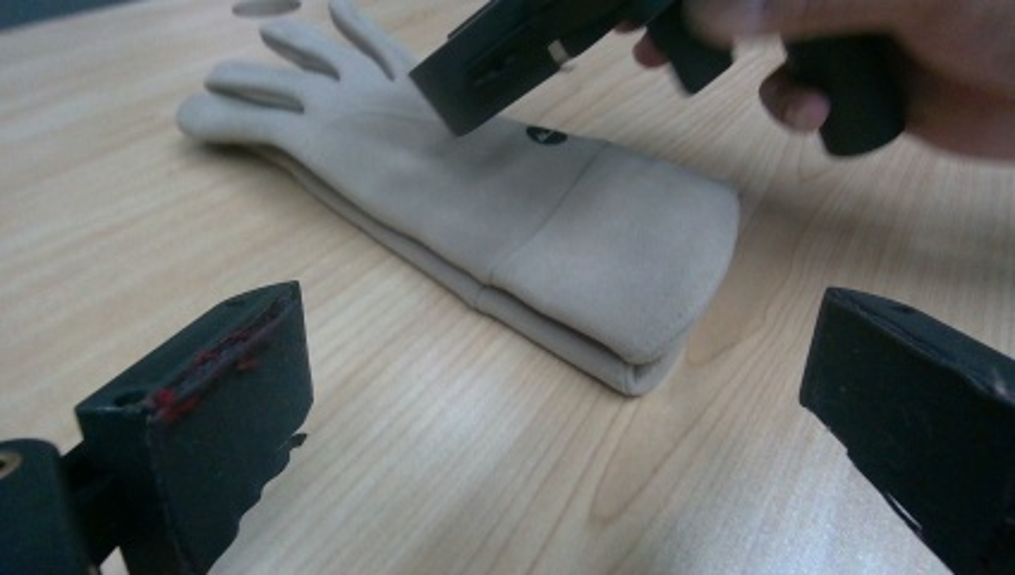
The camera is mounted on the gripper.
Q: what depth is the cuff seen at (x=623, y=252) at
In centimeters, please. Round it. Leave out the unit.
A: 16
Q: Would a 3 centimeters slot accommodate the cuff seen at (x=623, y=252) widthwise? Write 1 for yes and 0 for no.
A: 0
